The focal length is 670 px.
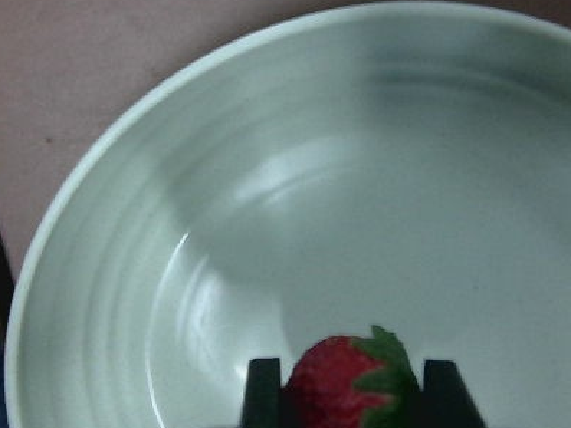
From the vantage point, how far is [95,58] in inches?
6.82

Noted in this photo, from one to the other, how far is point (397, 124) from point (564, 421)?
101mm

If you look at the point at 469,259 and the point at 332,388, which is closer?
the point at 332,388

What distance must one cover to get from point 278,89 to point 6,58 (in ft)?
0.239

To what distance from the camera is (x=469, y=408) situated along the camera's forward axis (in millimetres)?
128

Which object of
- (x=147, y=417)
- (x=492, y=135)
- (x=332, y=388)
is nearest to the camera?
(x=332, y=388)

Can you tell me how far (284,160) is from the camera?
0.173 m

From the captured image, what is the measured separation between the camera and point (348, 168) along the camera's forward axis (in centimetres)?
17.4

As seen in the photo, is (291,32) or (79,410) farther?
(79,410)

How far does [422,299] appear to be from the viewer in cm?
18.6

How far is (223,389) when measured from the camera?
194mm

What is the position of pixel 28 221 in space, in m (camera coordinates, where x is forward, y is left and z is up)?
(0.187, 0.071, -0.002)

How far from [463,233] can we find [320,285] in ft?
0.135

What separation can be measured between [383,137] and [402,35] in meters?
0.028

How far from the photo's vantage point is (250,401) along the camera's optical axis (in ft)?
0.437

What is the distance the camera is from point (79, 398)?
18.5 cm

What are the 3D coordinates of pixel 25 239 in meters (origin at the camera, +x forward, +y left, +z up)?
(0.189, 0.073, -0.007)

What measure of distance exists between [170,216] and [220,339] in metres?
0.039

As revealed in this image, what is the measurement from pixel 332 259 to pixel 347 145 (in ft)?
0.104

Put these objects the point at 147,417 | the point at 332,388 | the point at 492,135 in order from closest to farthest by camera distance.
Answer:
1. the point at 332,388
2. the point at 492,135
3. the point at 147,417

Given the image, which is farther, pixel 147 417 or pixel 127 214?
pixel 147 417

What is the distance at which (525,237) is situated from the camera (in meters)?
0.179

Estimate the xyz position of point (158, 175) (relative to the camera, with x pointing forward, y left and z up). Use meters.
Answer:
(0.168, 0.032, 0.010)
